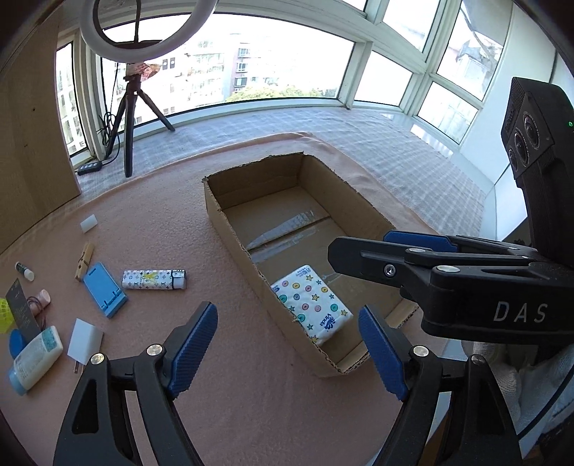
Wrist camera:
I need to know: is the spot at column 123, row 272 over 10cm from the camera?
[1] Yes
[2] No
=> [1]
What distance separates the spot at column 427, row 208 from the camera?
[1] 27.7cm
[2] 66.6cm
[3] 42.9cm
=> [3]
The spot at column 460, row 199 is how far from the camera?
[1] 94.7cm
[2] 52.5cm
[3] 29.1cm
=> [2]
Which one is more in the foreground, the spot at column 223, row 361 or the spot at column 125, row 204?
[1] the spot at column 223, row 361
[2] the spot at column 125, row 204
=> [1]
